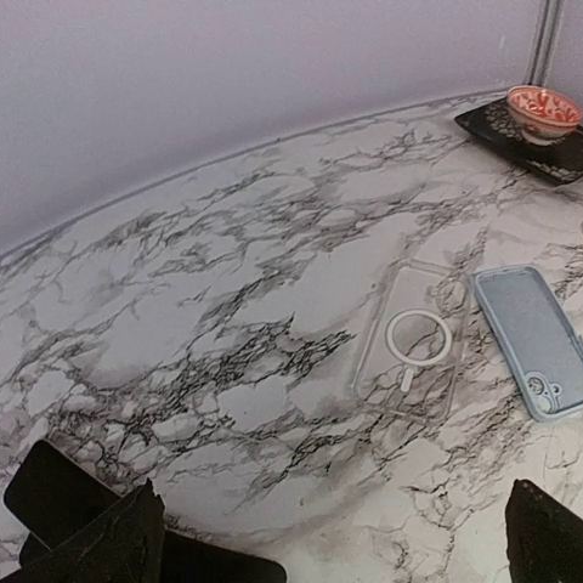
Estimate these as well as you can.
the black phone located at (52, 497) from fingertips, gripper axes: Left by 21 cm / down by 15 cm / forward by 9 cm
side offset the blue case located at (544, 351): Right by 18 cm
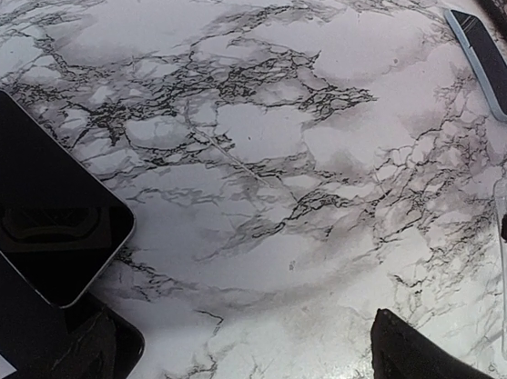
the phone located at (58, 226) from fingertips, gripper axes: Left by 10 cm / up by 0 cm / forward by 6 cm
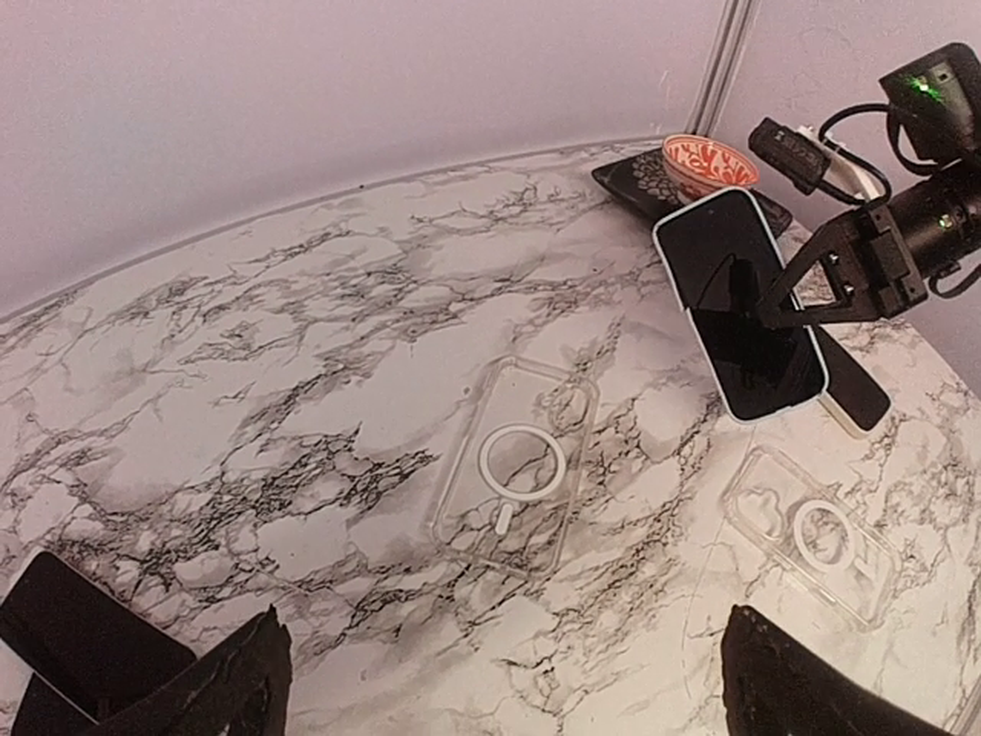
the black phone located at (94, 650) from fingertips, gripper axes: Left by 23 cm / down by 14 cm / forward by 6 cm
